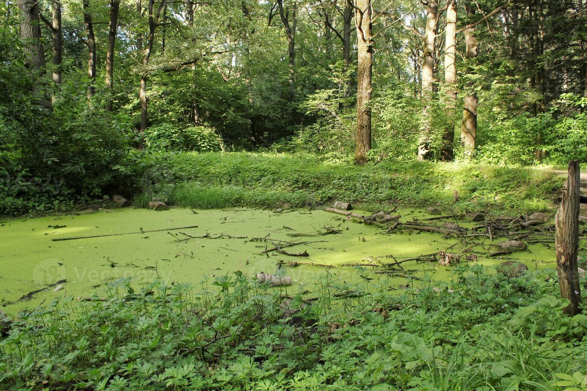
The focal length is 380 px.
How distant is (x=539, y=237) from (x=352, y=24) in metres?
18.1

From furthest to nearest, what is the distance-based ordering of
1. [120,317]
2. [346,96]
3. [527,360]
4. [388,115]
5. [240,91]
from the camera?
[240,91] > [346,96] > [388,115] > [120,317] > [527,360]

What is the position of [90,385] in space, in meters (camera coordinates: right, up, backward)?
(-0.92, -0.87, -1.74)

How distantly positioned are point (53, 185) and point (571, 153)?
8.81m

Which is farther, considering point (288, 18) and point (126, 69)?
point (288, 18)

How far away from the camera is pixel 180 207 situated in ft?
20.6

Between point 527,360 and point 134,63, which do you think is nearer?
point 527,360

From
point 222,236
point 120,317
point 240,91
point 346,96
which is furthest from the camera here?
point 240,91

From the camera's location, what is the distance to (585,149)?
6516 millimetres

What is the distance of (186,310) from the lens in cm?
226

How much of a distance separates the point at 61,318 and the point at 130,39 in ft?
56.2

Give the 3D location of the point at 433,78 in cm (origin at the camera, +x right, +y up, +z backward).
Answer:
(358, 300, -974)

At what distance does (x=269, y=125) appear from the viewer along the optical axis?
678 inches

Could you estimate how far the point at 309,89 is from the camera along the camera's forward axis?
58.5 ft

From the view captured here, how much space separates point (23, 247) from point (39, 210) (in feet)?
6.54

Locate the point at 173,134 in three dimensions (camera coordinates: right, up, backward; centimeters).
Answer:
(-404, 205, -1290)

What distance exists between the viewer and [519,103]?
381 inches

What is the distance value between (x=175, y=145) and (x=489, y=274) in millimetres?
11999

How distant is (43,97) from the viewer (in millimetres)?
5881

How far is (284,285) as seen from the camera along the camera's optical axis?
9.14ft

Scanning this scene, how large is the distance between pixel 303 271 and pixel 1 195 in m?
4.91

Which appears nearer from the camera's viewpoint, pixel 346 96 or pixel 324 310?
pixel 324 310

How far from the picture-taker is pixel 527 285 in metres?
2.18
